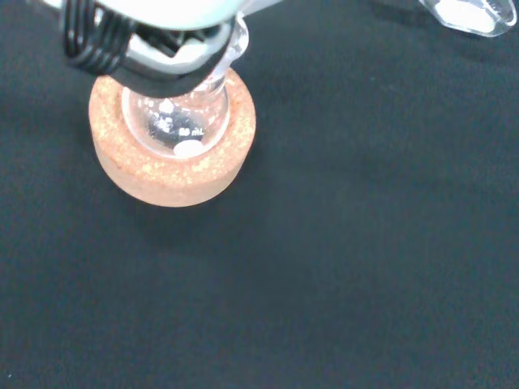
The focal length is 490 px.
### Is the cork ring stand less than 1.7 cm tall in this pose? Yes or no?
no

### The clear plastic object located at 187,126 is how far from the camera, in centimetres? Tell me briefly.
Close to 22.4 cm.

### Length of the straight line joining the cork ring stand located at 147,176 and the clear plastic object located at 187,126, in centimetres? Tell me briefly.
Roughly 2.9 cm in a straight line.

